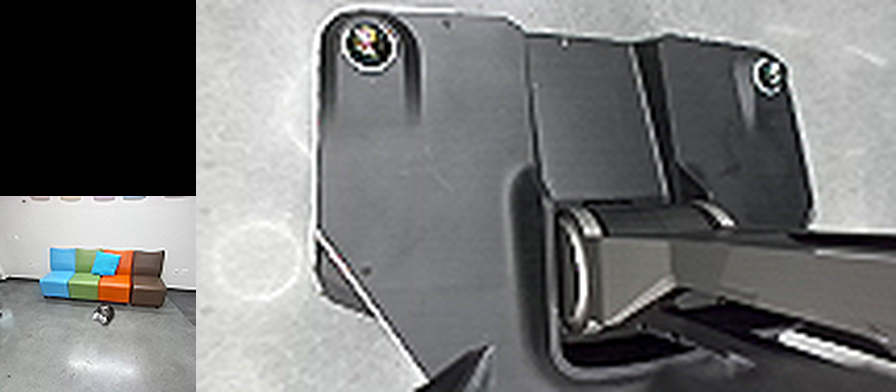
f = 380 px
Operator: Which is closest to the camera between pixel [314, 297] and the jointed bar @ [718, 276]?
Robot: jointed bar @ [718, 276]
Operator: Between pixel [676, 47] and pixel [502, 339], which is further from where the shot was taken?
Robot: pixel [676, 47]
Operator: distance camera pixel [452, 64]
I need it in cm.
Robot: 43.4
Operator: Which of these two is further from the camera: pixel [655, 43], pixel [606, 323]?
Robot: pixel [655, 43]
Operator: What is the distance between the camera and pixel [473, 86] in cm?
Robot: 43.7
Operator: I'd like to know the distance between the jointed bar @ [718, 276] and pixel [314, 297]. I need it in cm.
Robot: 66.7
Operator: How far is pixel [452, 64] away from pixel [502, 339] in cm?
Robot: 30.8
